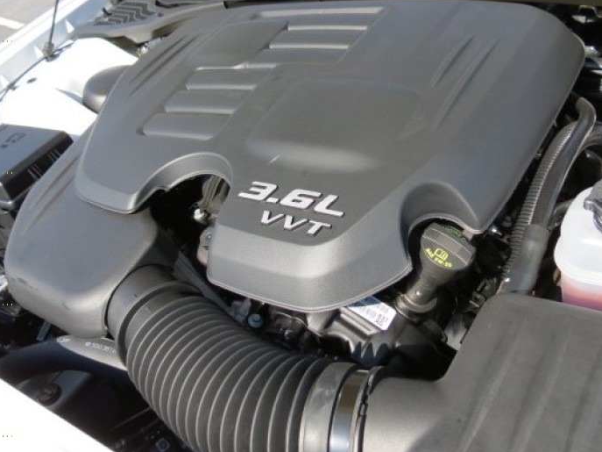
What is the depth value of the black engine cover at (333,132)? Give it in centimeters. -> 96.0
